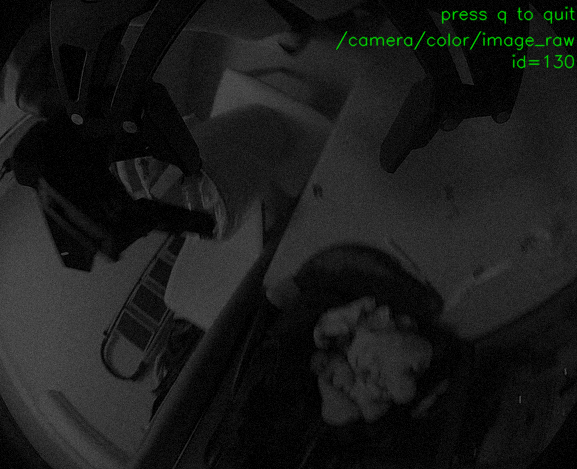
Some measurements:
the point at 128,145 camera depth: 15.4 cm.
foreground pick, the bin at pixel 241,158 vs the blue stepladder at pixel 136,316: The bin.
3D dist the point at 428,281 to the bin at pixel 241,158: 50.7 cm.
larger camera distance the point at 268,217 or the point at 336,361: The point at 268,217.
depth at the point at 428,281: 46.5 cm.
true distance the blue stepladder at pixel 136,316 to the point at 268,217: 119.2 cm.
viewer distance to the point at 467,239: 34.2 cm.
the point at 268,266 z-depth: 84.6 cm.
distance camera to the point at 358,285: 50.4 cm.
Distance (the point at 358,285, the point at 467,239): 27.5 cm.
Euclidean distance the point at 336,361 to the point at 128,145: 65.0 cm.
